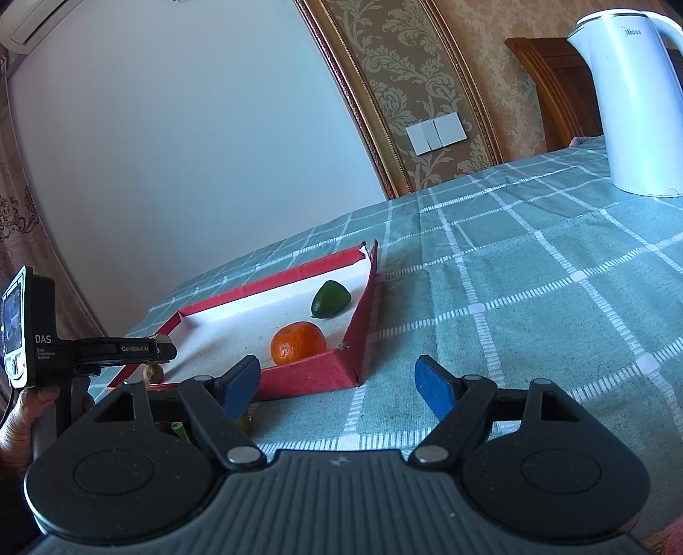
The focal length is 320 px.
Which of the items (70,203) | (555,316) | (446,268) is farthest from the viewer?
(70,203)

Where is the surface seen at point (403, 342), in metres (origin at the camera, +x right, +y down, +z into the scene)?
(0.049, 0.042, 0.233)

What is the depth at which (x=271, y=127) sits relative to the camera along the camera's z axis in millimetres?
848

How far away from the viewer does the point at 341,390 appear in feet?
0.70

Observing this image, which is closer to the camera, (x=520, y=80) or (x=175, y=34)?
(x=175, y=34)

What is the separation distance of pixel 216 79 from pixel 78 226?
0.76 m

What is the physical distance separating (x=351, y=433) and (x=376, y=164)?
2.601 feet

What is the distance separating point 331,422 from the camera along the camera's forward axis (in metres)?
0.19

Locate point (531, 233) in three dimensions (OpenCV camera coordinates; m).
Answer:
(0.199, -0.053, 0.283)

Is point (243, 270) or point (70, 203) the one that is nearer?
point (243, 270)

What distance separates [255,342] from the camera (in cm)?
33.1

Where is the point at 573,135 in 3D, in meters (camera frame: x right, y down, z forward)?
(0.752, -0.476, 0.727)

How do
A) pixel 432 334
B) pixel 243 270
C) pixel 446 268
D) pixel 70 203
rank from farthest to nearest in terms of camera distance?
pixel 70 203, pixel 243 270, pixel 446 268, pixel 432 334

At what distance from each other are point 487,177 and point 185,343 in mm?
589

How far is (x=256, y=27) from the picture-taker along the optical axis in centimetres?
71.8

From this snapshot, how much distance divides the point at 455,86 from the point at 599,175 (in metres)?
0.61

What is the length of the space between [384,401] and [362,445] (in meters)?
0.03

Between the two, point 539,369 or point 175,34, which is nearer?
point 539,369

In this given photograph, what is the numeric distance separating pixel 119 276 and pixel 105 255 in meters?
0.10

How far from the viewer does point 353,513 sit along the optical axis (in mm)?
42

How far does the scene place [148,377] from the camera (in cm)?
31.7

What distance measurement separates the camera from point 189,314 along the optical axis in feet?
1.49

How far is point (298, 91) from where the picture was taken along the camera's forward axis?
804mm
